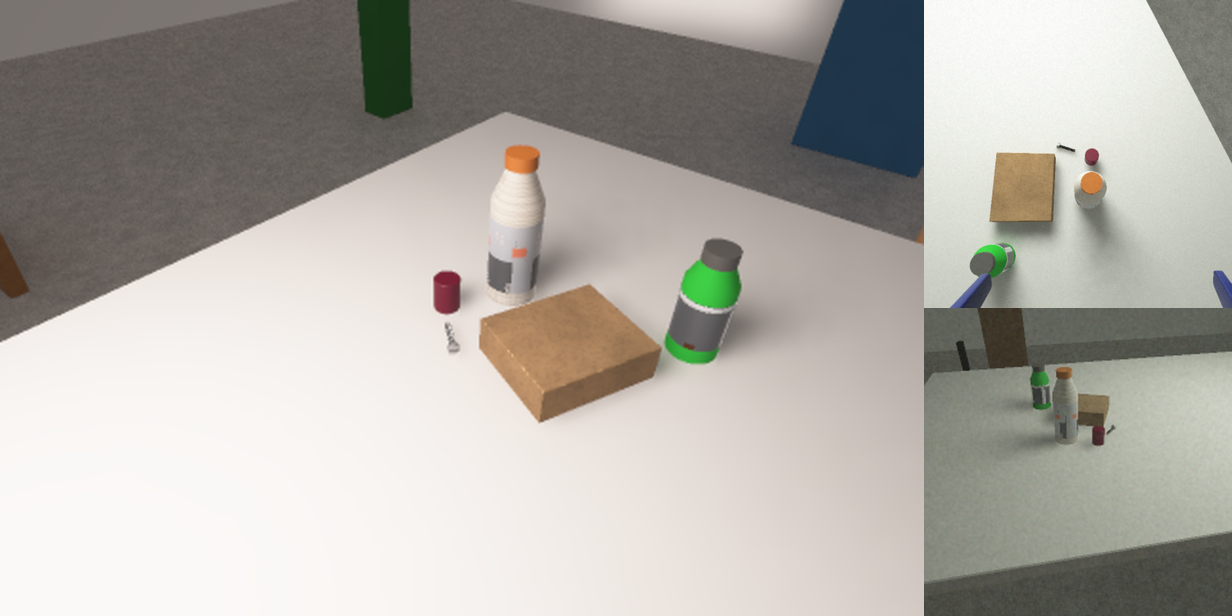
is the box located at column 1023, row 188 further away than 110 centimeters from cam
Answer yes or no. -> no
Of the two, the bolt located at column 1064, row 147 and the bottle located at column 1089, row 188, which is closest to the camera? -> bottle
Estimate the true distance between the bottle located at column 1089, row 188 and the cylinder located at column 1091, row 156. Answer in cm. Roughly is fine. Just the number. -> 14
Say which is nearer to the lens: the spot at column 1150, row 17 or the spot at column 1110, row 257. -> spot at column 1110, row 257
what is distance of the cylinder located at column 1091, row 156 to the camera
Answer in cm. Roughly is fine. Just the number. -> 53
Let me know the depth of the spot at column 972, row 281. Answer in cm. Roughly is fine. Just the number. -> 51
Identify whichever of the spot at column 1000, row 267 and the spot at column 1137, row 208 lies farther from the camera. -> spot at column 1137, row 208
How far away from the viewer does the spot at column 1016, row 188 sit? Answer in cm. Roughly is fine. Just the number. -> 51
